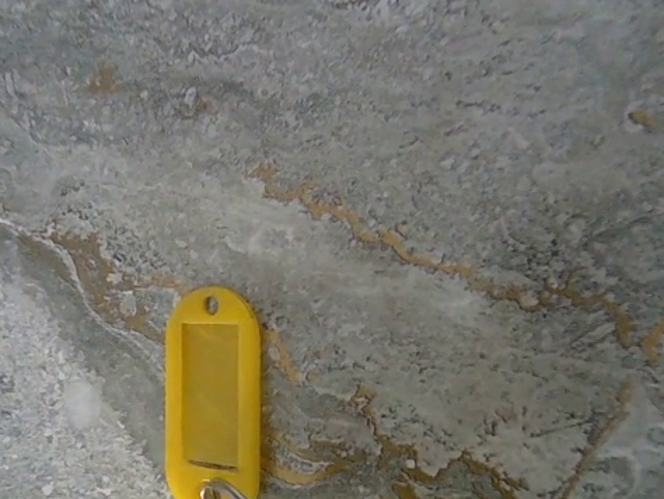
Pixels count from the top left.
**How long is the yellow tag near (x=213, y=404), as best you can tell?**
39 mm

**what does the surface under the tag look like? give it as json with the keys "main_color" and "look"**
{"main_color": "grey", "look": "stone-like"}

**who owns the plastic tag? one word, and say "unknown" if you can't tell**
unknown

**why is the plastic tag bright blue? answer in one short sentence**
it isn't blue, the tag is yellow.

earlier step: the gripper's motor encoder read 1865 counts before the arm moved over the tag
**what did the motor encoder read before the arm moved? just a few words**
1865 counts

